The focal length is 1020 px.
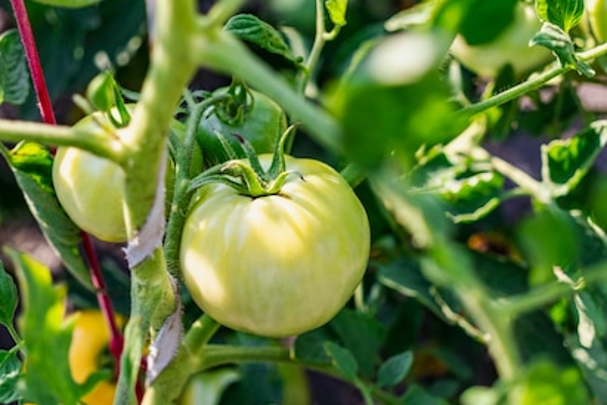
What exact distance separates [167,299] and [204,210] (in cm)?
4

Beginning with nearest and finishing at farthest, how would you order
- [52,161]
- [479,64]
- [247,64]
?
[247,64] < [52,161] < [479,64]

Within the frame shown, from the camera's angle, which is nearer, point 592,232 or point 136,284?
point 136,284

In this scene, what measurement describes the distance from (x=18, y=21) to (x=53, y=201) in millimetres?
87

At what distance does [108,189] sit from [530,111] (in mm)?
337

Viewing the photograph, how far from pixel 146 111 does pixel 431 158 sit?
29 cm

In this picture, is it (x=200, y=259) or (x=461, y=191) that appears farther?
(x=461, y=191)

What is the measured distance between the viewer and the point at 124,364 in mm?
301

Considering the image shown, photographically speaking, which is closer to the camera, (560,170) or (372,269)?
(560,170)

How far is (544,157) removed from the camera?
1.69 feet

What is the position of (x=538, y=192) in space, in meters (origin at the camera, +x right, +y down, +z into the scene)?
(0.12, 0.00, 0.52)

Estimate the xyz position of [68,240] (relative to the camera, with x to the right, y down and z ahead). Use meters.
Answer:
(-0.11, 0.02, 0.49)

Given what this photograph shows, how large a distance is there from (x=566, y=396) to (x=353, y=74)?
0.26 feet

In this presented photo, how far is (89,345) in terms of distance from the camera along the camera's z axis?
64 cm

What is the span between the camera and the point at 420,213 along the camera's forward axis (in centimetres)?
20

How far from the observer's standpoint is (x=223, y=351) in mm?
453

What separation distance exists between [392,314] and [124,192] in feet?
1.52

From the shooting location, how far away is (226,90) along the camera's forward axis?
0.41 metres

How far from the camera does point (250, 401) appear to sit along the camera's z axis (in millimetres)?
613

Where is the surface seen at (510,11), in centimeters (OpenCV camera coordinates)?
(4, -4, 20)

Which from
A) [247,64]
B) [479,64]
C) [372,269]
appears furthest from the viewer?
[372,269]

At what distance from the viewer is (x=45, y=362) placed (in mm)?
266

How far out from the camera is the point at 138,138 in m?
0.28
